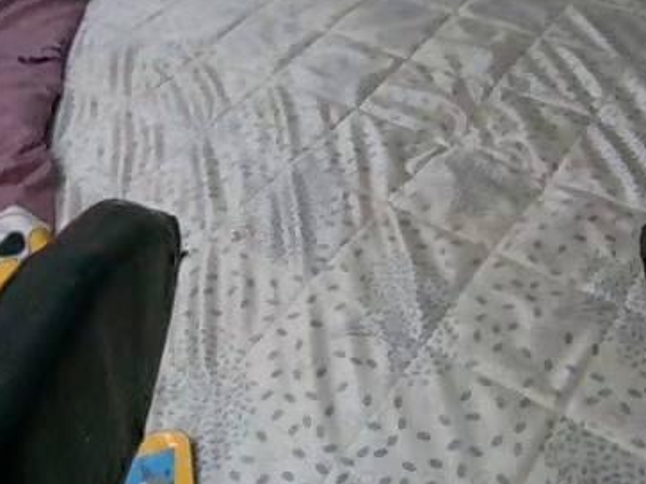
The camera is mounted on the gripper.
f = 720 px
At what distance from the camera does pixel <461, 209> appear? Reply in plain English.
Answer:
Maybe 53.8 cm.
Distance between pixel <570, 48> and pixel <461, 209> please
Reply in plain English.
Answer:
I get 23.8 cm.
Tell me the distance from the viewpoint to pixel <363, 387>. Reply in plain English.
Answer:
It's about 44.8 cm away.
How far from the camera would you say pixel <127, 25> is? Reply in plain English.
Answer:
Estimated at 74.0 cm.
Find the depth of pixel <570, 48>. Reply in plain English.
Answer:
That's 66.2 cm.
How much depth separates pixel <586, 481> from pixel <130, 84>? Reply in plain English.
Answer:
27.4 cm farther.
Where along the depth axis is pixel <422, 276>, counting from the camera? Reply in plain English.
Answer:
The depth is 49.9 cm.
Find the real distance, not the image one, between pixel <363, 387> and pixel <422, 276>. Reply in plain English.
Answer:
Around 9.2 cm.
